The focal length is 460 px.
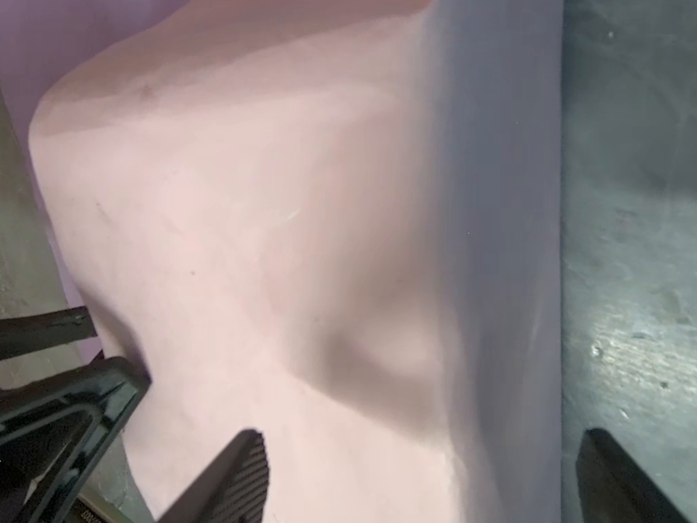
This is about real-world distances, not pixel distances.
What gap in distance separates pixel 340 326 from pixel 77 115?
0.275ft

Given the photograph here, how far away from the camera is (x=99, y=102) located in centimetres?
11.7

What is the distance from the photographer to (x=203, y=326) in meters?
0.13

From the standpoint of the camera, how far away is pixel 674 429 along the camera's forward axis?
0.14 metres

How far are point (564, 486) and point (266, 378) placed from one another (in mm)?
124

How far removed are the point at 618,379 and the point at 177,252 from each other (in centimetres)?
13.8

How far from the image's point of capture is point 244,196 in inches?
3.94

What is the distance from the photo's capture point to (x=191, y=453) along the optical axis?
0.17 meters

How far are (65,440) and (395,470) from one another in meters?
0.12

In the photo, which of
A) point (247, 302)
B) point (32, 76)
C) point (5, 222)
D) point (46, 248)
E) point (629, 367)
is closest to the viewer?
point (247, 302)

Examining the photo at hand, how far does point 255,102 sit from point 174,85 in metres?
0.03

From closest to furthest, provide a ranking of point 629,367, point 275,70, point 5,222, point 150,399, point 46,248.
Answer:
point 275,70 < point 629,367 < point 150,399 < point 46,248 < point 5,222

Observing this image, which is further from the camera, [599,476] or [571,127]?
[571,127]

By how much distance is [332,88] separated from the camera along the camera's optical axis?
3.02 inches

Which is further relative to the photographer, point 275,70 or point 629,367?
point 629,367

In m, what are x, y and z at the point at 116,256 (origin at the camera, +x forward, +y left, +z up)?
(0.141, 0.063, 0.003)

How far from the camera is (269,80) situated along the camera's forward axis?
84 millimetres

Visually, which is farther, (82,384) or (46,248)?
(46,248)

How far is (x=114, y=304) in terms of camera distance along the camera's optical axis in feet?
0.51

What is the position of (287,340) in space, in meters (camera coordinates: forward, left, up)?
(0.112, 0.013, -0.016)

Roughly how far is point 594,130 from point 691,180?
0.03 meters

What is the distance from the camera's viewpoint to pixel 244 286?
11.3cm

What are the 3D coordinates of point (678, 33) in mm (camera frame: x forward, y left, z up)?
(100, -85, 54)
